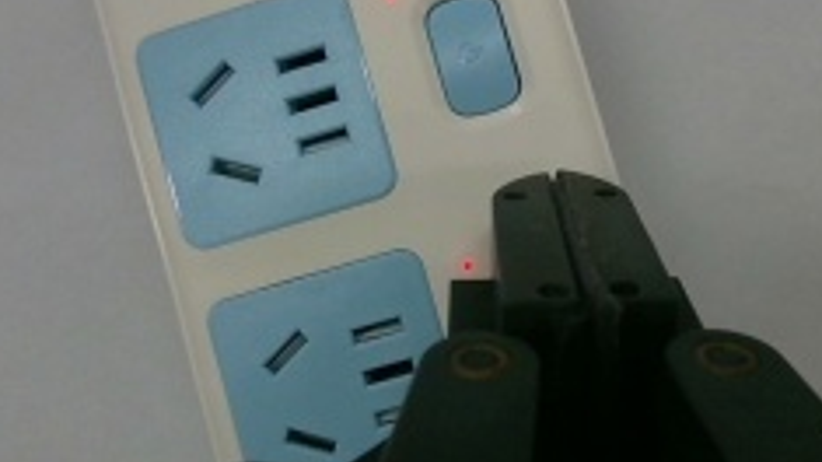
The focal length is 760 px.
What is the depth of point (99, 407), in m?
0.147
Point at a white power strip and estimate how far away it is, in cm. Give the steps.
Position in the image: (351, 71)
Edge pixels: (130, 135), (565, 17)
Size in pixels = sqrt((565 - 130)**2 + (135 - 17)**2) = 451 px
True size ~ 7.0 cm
Depth = focal length * true size / size in pixels = 760 * 7.0 / 451 = 11.8 cm
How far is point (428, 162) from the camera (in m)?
0.114
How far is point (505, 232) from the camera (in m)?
0.085
